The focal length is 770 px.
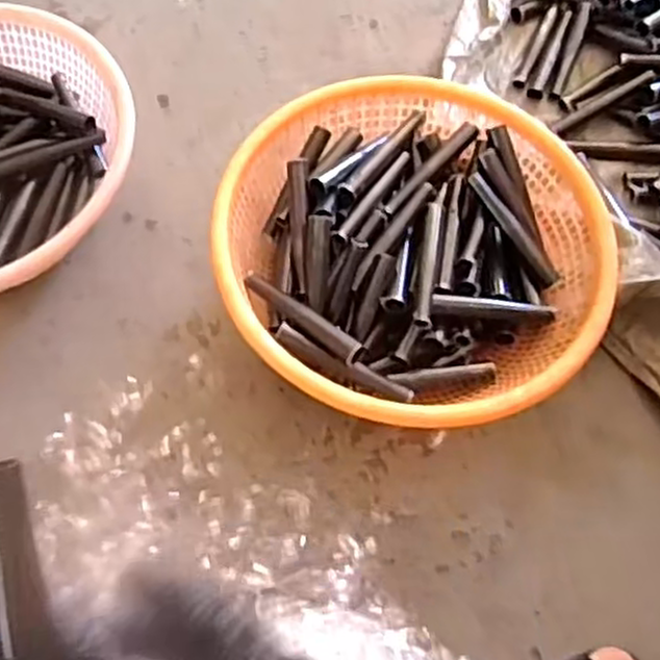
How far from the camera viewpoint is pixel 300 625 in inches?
26.33

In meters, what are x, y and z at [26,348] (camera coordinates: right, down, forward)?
(-0.349, 0.021, 0.858)

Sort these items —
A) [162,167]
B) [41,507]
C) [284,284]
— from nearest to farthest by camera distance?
[41,507] < [284,284] < [162,167]

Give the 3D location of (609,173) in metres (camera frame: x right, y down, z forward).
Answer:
(0.344, -0.199, 0.991)

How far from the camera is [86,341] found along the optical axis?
34.12 inches

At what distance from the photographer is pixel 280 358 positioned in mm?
744

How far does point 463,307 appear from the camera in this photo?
0.827m

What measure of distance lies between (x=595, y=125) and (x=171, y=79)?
567mm

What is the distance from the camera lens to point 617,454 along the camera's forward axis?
860 millimetres

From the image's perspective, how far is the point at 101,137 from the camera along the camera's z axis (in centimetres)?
89.2

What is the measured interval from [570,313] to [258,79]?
504 millimetres

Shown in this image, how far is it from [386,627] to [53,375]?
438 mm

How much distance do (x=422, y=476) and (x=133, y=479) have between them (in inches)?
11.59

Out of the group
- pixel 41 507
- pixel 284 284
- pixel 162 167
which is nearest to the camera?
pixel 41 507

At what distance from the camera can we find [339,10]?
1.085m

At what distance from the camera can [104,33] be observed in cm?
104.1

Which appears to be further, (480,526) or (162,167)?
(162,167)

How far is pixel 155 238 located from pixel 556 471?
0.516m

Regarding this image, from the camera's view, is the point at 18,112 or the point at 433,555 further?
the point at 18,112

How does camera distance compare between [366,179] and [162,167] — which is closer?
[366,179]

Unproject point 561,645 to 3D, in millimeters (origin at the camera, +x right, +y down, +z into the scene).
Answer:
(209, 288, 790)

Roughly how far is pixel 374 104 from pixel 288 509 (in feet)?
1.533

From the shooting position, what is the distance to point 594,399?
2.870ft
